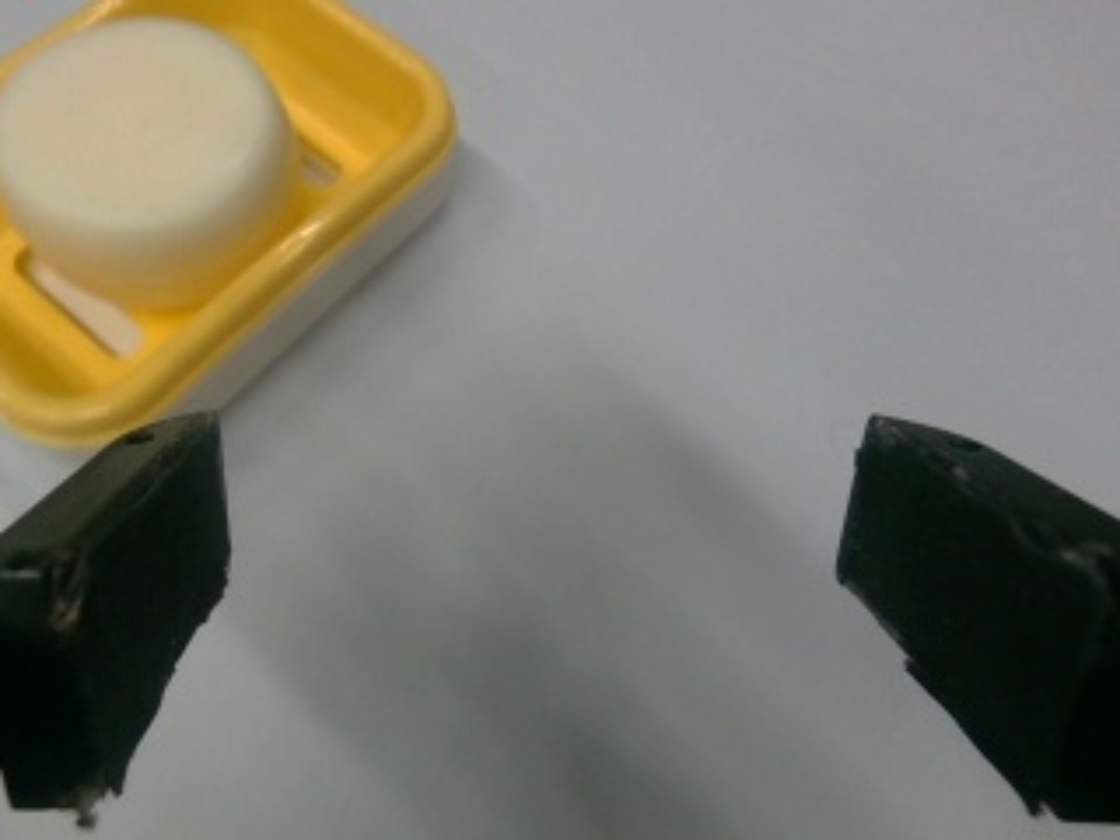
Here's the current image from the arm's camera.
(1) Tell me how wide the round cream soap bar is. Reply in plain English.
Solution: The estimated width of the round cream soap bar is 2.5 inches.
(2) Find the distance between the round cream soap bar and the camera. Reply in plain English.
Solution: The distance between the lens and the round cream soap bar is 6.4 inches.
